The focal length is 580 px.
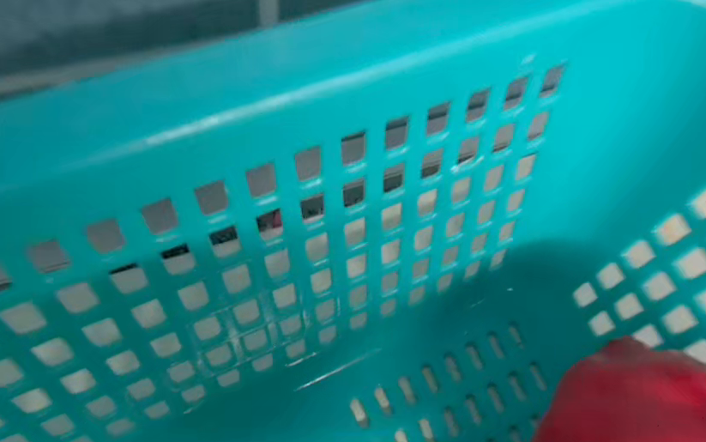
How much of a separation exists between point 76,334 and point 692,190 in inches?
5.98

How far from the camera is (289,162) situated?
4.73 inches

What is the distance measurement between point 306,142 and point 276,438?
99 millimetres

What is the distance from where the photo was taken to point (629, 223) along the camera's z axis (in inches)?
6.42

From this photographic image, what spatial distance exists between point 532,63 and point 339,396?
0.111 meters

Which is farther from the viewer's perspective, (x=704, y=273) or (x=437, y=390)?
(x=437, y=390)

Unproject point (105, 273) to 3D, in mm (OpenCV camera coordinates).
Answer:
(-50, 11, 122)

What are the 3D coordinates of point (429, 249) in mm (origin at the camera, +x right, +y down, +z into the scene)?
(23, 9, 166)

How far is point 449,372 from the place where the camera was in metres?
0.189

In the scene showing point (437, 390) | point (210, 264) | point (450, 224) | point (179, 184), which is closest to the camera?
point (179, 184)

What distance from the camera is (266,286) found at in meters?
0.148

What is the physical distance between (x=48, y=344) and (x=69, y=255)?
0.099 feet

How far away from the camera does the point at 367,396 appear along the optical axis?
0.184m

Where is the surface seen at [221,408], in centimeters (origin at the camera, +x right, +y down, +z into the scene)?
(-4.0, 5.5, 17.7)

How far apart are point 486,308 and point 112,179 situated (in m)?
0.133

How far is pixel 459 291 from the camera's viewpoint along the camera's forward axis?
190 millimetres

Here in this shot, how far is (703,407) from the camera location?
4.38 inches

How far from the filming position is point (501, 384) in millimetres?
188

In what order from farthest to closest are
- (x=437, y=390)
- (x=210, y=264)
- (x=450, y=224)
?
(x=437, y=390), (x=450, y=224), (x=210, y=264)

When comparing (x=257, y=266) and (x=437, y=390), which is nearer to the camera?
(x=257, y=266)

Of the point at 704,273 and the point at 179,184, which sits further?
the point at 704,273

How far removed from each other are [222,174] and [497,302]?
118 millimetres

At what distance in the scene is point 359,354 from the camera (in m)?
0.189
